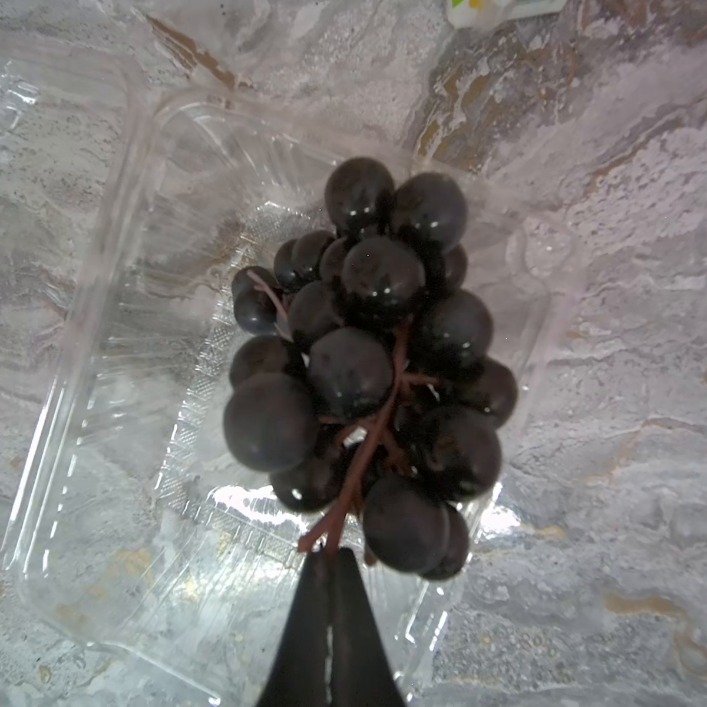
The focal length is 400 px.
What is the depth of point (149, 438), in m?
0.184
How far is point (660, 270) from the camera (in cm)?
15.3
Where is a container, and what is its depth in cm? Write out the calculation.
Position in the image: (152, 558)
Edge pixels: (85, 642), (282, 113)
Span in the image = sqrt((282 - 85)^2 + (642 - 113)^2) = 564 px
True span: about 24.9 cm
Depth = focal length * true span / span in the image = 400 * 24.9 / 564 = 17.7 cm
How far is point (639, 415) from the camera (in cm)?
15.7
